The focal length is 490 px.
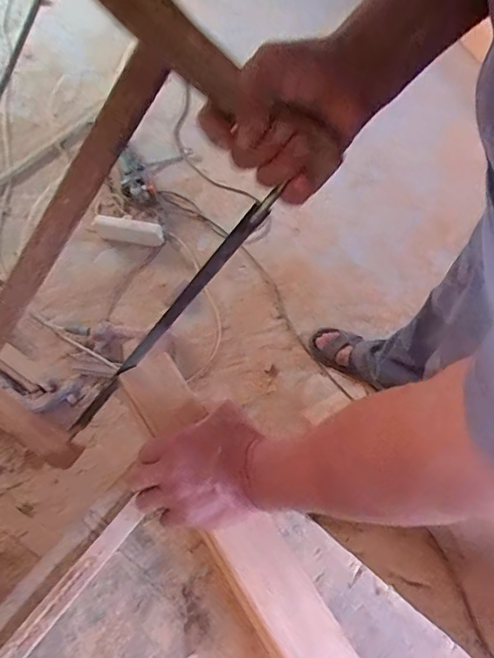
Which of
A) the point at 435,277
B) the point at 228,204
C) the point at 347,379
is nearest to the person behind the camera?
the point at 347,379

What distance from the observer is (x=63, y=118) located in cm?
143.5

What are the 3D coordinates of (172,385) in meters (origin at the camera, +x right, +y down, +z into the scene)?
(-0.194, 0.146, 1.268)

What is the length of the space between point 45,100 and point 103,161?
44.39 inches

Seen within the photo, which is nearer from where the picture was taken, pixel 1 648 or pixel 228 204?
pixel 1 648

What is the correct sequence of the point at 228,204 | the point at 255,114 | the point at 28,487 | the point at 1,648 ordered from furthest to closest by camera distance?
the point at 228,204
the point at 28,487
the point at 1,648
the point at 255,114

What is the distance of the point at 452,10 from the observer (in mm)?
367

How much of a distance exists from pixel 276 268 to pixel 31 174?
83.9 centimetres

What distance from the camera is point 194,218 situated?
1481 mm

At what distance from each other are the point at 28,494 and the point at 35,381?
0.885ft

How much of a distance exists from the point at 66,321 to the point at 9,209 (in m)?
0.388

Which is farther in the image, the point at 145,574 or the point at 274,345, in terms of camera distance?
the point at 274,345

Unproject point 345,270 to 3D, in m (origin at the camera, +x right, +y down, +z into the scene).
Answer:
(0.301, -0.181, 1.496)

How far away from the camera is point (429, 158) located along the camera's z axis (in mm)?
1559

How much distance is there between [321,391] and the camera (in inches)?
51.39

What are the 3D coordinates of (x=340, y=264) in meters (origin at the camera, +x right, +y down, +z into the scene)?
(0.285, -0.195, 1.479)

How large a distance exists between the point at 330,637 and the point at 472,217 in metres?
1.523

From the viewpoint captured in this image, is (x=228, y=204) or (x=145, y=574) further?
(x=228, y=204)

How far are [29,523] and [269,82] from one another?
1.120 metres

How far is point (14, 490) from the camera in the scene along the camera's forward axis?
1.141m

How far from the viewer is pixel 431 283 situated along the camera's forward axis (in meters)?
1.650

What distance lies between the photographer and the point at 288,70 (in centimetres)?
33.9

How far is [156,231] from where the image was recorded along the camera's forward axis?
1.407 meters
